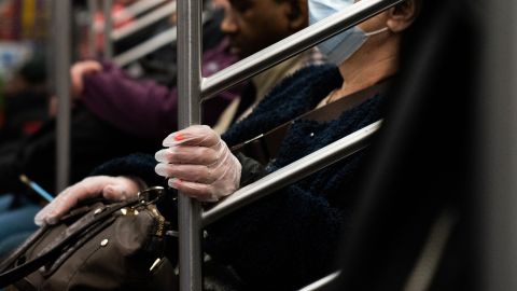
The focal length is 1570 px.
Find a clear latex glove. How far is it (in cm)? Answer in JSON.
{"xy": [86, 193], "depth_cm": 245.5}
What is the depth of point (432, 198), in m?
1.55
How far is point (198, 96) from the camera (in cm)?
217.4
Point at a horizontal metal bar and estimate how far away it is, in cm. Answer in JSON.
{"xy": [293, 172], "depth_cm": 217.2}
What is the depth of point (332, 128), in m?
2.34
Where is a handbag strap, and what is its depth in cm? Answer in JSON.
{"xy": [318, 114], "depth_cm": 241.6}
